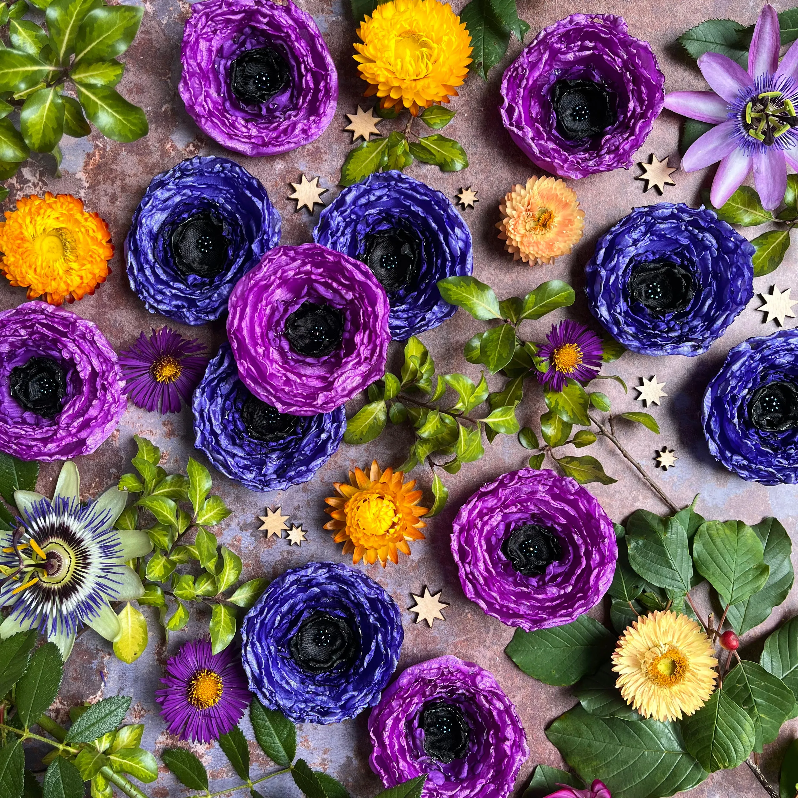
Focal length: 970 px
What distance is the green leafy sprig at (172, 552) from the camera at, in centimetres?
38.0
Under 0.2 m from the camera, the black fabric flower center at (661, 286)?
No.
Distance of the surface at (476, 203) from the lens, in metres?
0.404
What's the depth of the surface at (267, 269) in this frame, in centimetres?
36.1
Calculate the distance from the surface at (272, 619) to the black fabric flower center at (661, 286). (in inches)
8.2
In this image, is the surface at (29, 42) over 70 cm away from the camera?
No.
